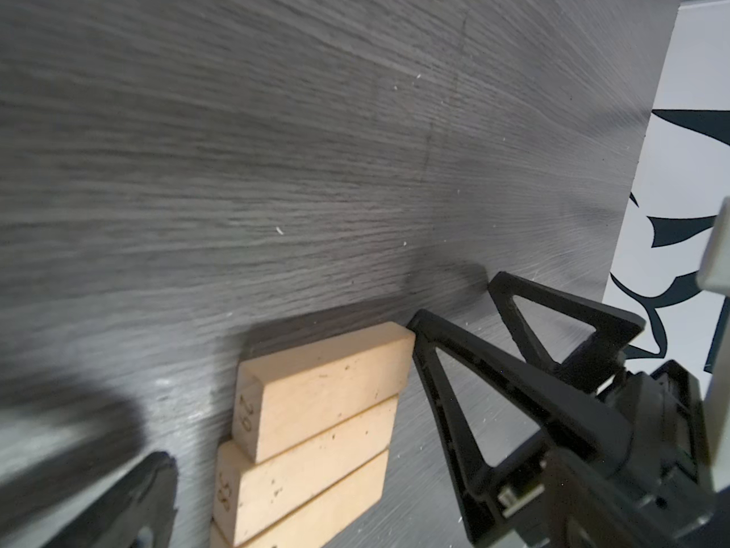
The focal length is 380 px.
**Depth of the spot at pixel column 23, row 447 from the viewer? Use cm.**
8.1 cm.

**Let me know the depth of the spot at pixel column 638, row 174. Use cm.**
56.8 cm.

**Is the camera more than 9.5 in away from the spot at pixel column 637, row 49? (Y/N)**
Y.

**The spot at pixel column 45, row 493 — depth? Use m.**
0.086 m.

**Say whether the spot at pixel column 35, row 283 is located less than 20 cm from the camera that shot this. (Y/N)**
Y.

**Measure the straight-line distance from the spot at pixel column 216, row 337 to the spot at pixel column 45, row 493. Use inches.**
1.9 in.

